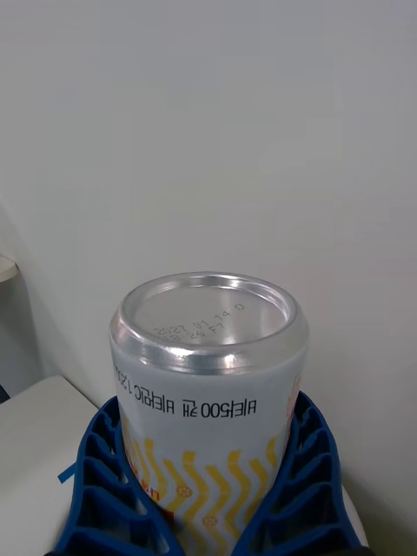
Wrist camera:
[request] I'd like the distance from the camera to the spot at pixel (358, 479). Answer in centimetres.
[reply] 26.0 centimetres.
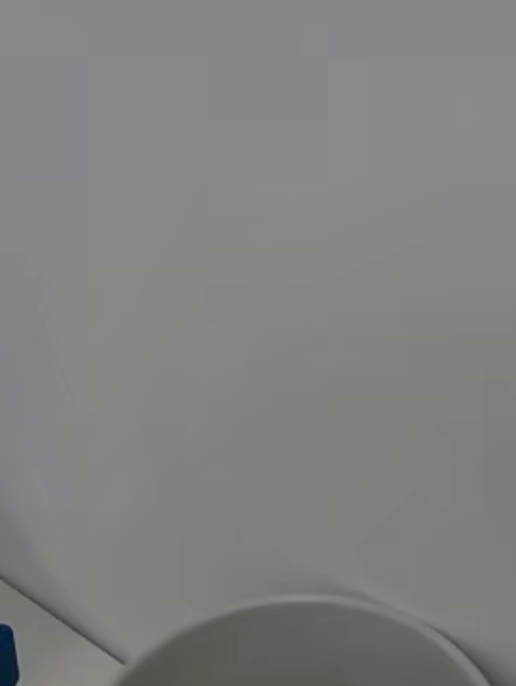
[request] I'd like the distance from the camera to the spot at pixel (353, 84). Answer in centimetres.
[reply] 29.5 centimetres.
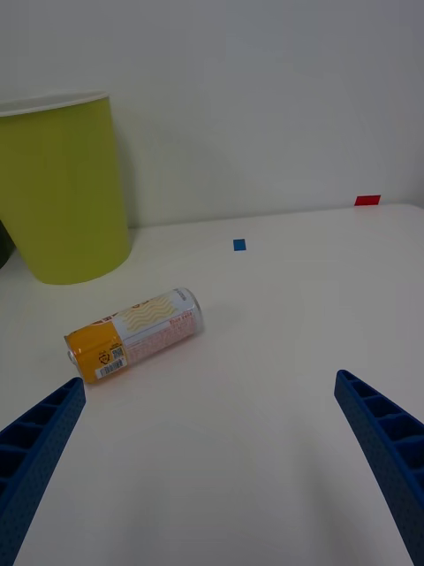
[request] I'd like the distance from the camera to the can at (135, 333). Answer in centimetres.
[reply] 33.4 centimetres.
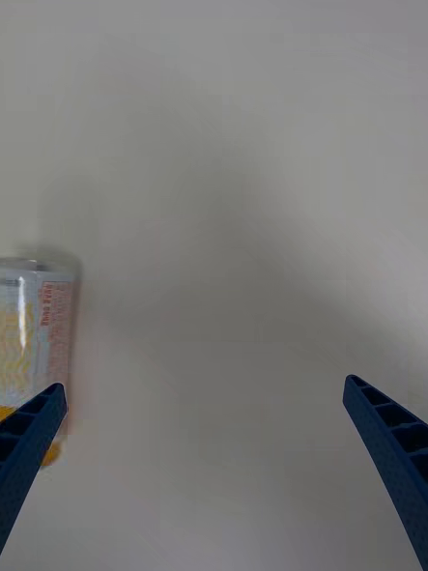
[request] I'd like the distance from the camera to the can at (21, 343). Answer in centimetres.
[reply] 23.0 centimetres.
